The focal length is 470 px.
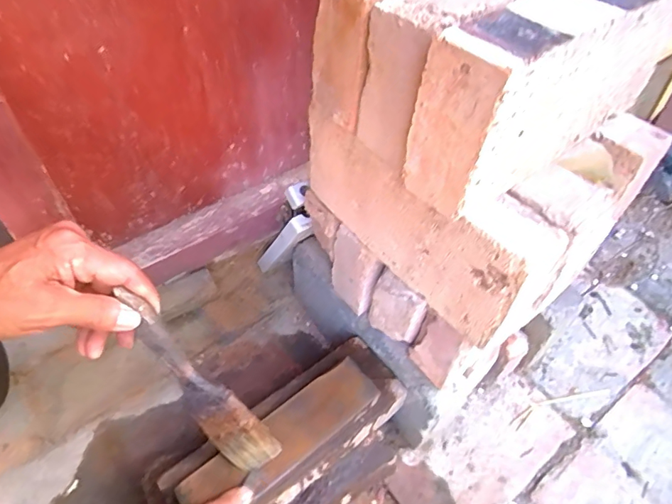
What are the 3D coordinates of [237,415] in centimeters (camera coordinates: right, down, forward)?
(-8.1, 13.3, 38.7)

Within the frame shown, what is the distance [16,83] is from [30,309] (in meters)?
0.264

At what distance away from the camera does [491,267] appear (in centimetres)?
31.4

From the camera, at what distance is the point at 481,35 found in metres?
0.246

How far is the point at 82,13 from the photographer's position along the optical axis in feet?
1.408

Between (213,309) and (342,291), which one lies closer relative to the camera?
(342,291)

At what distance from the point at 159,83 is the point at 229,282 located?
28.4 centimetres

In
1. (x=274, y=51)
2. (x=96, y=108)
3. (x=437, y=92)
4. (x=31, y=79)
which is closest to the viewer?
(x=437, y=92)

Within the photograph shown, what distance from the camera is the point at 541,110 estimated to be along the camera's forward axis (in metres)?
0.277

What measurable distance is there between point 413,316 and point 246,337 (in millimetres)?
284

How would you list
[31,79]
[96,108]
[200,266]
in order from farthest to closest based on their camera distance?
[200,266] > [96,108] > [31,79]

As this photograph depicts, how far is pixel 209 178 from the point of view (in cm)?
66.5

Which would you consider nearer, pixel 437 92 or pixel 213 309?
pixel 437 92

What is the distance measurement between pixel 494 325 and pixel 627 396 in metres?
0.386

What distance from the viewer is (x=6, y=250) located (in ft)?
1.029

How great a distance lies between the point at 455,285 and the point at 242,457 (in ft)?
0.775

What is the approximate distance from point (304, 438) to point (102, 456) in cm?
26.1

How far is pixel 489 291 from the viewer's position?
0.328m

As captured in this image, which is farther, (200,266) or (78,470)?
(200,266)

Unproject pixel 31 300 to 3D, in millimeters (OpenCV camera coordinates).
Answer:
(-200, 32, 299)

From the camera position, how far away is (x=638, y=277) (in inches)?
28.54

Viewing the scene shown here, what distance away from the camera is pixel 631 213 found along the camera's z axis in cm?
79.6

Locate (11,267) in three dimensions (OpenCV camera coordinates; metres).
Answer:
(-0.216, 0.010, 0.301)
